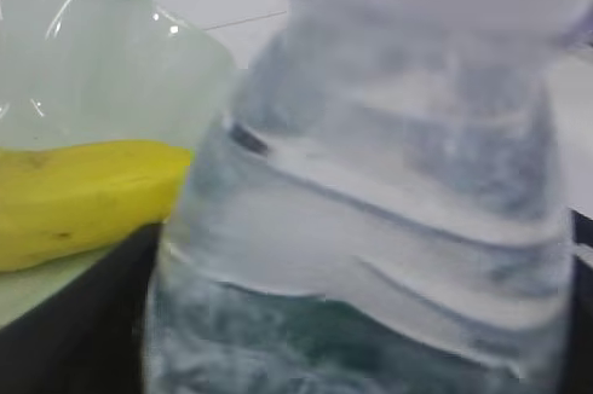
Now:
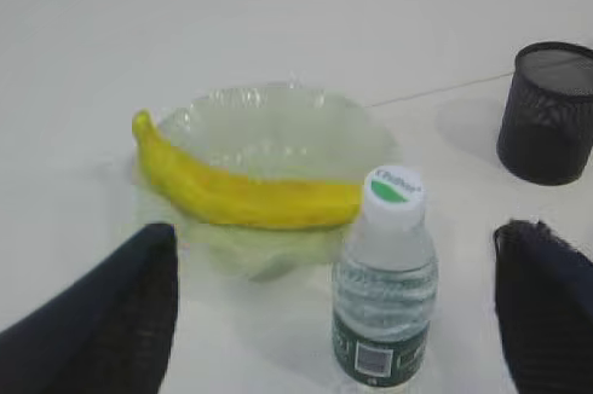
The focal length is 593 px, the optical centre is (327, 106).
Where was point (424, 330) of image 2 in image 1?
out of view
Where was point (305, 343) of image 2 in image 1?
out of view
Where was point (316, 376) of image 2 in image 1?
out of view
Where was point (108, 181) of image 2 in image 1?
out of view
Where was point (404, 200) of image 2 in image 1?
out of view
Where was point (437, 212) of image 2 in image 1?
[325, 182]
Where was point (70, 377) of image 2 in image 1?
on the gripper
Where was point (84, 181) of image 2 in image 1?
out of view
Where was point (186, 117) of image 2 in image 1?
out of view
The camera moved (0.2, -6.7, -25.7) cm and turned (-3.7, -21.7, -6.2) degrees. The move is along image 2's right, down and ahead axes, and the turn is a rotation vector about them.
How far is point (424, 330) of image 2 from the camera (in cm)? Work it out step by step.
Same point in image 1: out of view, so can't triangulate
Depth by eye ~ 33.8 cm
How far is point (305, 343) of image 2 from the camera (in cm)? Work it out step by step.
Same point in image 1: out of view, so can't triangulate
Depth by eye ~ 41.4 cm
